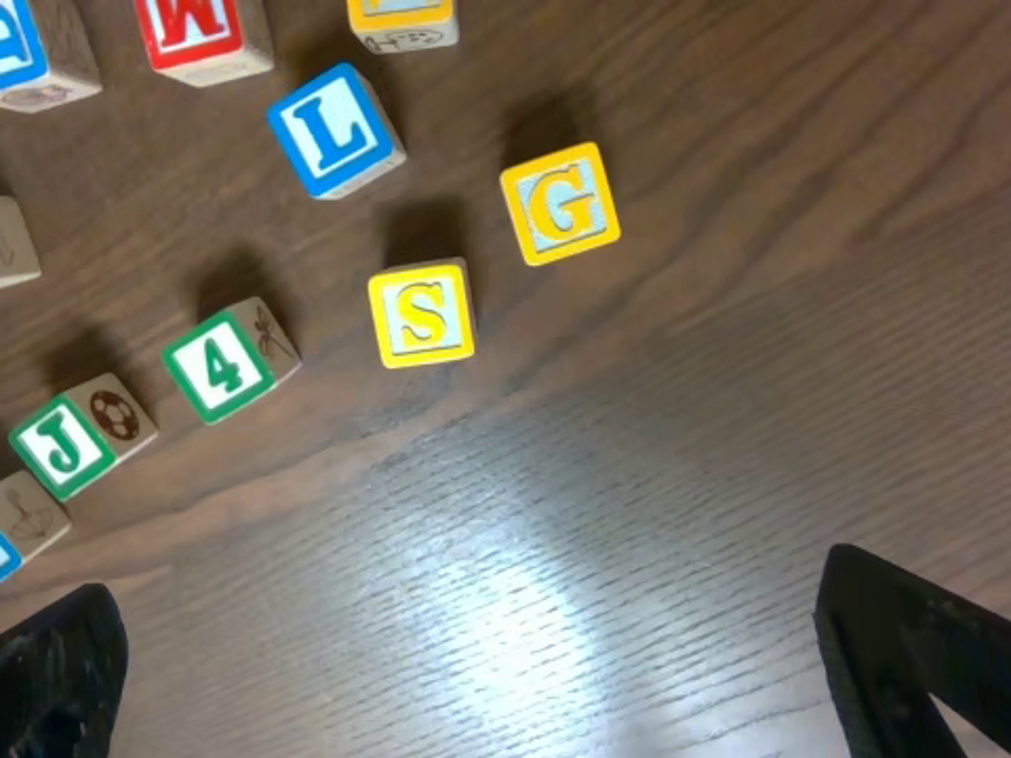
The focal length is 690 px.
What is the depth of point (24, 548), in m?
0.249
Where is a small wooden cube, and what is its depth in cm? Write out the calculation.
Pixel: (232, 361)
Edge pixels: (206, 323), (258, 397)
Size in the image = √((258 − 206)² + (397 − 323)²) = 90 px
Actual size ≈ 2.9 cm
Distance from the camera = focal length × actual size / size in the image = 690 × 2.9 / 90 = 22.2 cm
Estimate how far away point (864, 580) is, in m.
0.084
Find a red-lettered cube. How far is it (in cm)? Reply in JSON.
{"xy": [209, 41], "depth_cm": 20.0}
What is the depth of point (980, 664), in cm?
6.6
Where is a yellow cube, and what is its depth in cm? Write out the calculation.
Pixel: (554, 188)
Edge pixels: (511, 220), (610, 189)
Size in the image = √((610 − 511)² + (220 − 189)²) = 104 px
Actual size ≈ 3.0 cm
Distance from the camera = focal length × actual size / size in the image = 690 × 3.0 / 104 = 19.9 cm
